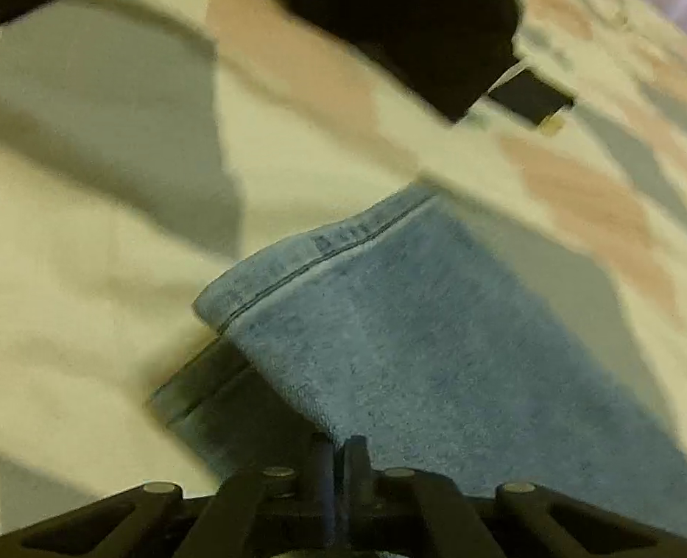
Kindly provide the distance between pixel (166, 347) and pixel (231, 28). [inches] 7.4
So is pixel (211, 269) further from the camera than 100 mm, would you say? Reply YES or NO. YES
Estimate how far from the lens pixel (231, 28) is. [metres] 0.279
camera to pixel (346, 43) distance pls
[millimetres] 351
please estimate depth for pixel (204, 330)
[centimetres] 19.5
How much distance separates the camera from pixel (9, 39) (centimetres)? 21.3
